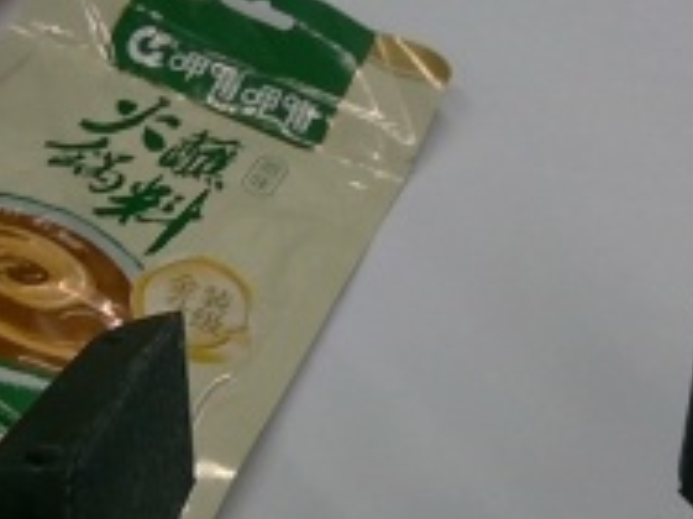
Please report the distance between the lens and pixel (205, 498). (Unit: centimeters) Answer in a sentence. The camera sees pixel (205, 498) at a depth of 16.7 cm.
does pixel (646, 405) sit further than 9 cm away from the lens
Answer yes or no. yes
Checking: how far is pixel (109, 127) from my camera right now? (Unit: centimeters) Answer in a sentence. From where the picture was taken, pixel (109, 127) is about 23.0 cm away.
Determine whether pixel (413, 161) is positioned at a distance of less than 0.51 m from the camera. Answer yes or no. yes
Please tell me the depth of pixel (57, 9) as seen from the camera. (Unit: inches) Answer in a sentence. Looking through the camera, pixel (57, 9) is about 10.0 in away.
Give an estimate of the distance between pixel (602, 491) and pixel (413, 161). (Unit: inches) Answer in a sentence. From pixel (602, 491) to pixel (413, 161) it is 4.3 in.
